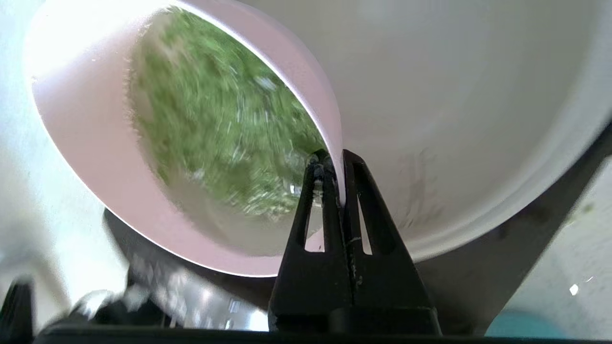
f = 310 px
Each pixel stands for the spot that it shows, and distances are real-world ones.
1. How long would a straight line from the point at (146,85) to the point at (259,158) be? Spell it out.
Seven centimetres.
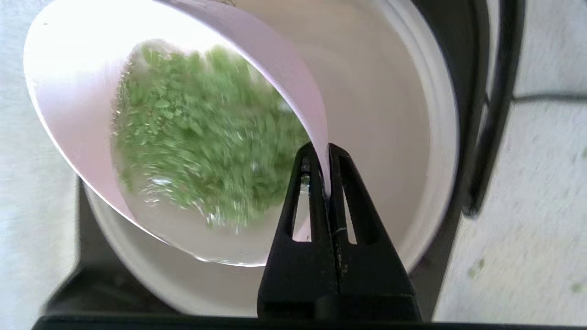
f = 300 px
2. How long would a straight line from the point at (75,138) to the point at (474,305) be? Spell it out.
Thirty-nine centimetres.
